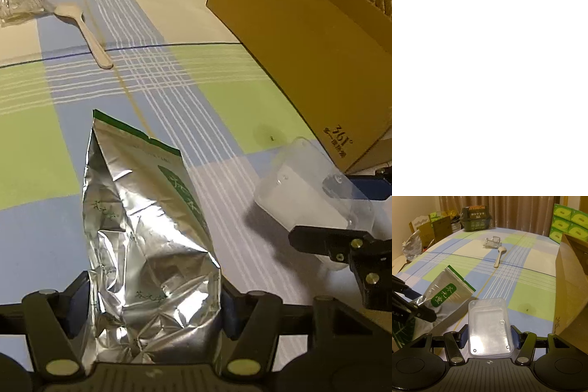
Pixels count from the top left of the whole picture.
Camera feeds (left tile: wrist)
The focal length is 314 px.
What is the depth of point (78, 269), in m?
0.194
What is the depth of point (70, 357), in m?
0.064
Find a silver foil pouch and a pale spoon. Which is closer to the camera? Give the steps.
Silver foil pouch: pixel (147, 230), depth ≈ 13.9 cm
Pale spoon: pixel (87, 33), depth ≈ 30.9 cm
Compare the depths: 13.9 < 30.9
Closer to the camera: silver foil pouch
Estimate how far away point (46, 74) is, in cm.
27.2
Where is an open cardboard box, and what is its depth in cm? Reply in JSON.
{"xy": [318, 51], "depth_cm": 26.2}
